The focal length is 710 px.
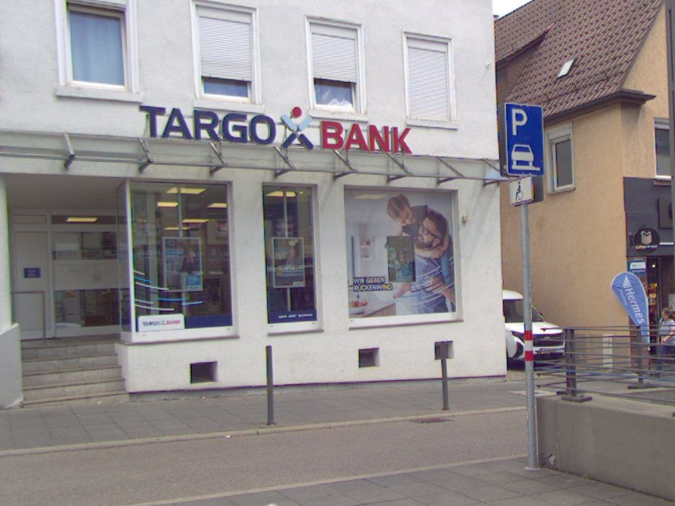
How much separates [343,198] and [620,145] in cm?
747

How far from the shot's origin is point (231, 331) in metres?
12.2

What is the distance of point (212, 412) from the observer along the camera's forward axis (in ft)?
32.7

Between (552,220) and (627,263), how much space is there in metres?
2.70

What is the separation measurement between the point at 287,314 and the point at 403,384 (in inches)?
98.5

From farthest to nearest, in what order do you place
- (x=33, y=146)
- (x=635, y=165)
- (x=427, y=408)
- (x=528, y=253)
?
(x=528, y=253) → (x=635, y=165) → (x=33, y=146) → (x=427, y=408)

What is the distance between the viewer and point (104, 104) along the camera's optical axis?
453 inches

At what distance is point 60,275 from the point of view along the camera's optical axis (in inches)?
592

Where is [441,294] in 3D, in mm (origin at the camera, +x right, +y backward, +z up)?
(2120, -14213, -803)

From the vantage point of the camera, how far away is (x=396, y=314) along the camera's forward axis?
13697 millimetres

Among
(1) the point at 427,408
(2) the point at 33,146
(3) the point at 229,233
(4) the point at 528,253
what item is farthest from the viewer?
(4) the point at 528,253

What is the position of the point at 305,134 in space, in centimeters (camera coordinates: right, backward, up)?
(-56, -1292, 203)

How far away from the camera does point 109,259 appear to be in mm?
15444

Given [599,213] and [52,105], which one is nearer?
[52,105]

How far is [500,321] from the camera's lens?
55.3ft

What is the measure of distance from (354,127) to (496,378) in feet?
18.0

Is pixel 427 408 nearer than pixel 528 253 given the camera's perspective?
Yes

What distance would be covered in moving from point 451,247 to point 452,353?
2077mm

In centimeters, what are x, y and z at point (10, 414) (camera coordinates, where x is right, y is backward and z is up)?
(-432, -974, -207)

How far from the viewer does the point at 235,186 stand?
1232 cm

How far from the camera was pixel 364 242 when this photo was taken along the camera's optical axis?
13.5m

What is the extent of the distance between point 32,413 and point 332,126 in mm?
6336

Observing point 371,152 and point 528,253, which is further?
point 528,253
